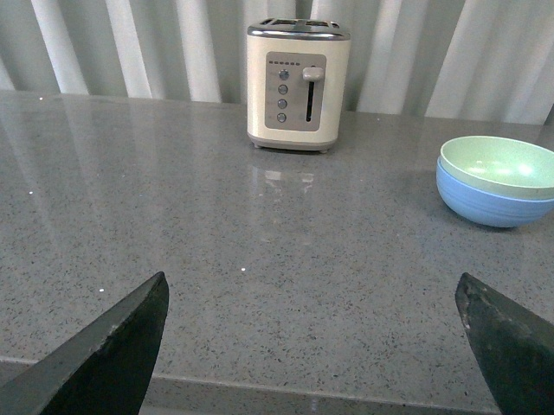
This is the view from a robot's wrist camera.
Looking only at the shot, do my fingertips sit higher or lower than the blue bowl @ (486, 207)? lower
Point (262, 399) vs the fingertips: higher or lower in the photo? lower
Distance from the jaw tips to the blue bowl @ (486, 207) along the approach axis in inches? 9.8
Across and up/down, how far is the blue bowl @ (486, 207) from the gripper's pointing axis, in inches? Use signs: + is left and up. (-8.6, -4.4)
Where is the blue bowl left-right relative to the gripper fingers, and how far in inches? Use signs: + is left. -8.6
